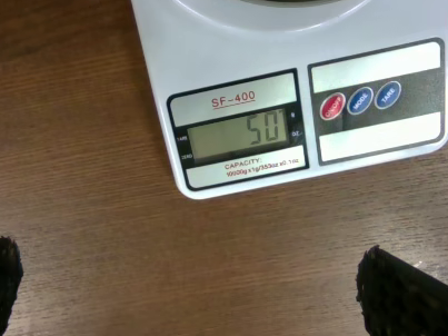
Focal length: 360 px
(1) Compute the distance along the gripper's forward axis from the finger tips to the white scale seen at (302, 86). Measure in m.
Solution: Something like 0.108 metres.
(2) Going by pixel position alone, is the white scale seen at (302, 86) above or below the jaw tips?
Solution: In the picture, the white scale seen at (302, 86) is above the jaw tips.
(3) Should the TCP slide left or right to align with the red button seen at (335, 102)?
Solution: Right, that's it.
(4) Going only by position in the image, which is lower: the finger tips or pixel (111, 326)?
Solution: Pixel (111, 326) is lower in the image.
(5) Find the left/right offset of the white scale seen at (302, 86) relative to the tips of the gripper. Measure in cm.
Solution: Best guess: 5.5 centimetres right.
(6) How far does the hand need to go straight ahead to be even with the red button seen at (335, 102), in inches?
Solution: Around 4.2 inches to go.
